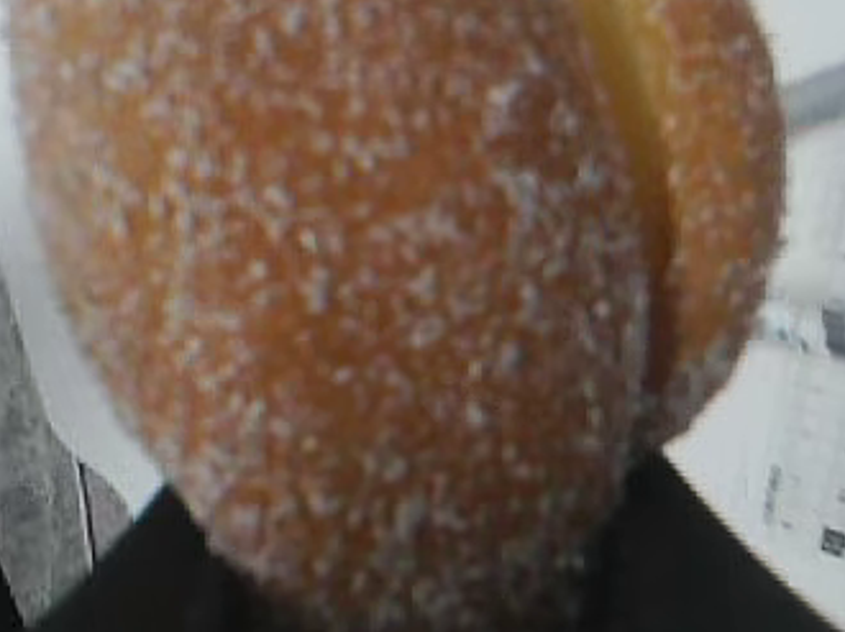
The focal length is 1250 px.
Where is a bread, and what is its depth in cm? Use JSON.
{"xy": [405, 129], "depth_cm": 7.4}
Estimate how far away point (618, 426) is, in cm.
8.5
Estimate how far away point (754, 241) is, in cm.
9.1
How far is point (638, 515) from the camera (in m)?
0.093
